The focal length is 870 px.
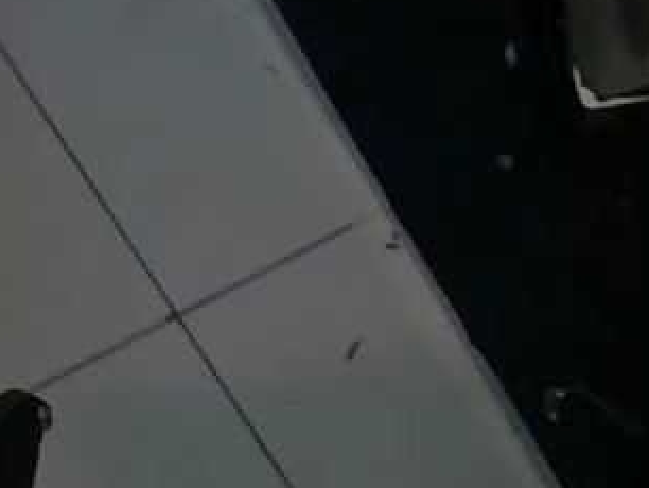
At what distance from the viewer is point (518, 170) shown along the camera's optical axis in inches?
21.65

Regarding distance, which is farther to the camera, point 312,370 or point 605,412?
point 312,370

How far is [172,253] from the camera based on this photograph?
1.992 feet

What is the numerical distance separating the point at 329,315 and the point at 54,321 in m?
0.209

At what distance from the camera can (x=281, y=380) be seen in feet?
2.093

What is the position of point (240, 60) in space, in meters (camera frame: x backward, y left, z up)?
(-0.552, 0.054, 0.115)

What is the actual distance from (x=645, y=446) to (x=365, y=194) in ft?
1.597

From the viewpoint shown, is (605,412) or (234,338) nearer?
(605,412)

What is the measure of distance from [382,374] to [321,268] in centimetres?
9.3

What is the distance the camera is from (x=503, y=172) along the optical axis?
55.3 cm

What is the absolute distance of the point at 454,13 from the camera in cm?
51.5

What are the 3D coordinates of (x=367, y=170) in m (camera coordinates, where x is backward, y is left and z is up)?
(-0.569, -0.027, 0.047)

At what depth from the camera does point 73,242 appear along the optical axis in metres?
0.614

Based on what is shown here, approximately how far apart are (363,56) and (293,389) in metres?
0.248

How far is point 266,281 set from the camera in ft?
1.994

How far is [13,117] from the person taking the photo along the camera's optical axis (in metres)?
0.593

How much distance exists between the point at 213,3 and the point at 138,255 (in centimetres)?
18.3

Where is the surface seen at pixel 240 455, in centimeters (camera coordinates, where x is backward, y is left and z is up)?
(-66.3, 6.5, -16.5)

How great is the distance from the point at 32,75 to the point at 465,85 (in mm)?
288

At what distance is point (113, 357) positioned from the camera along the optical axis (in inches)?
25.49
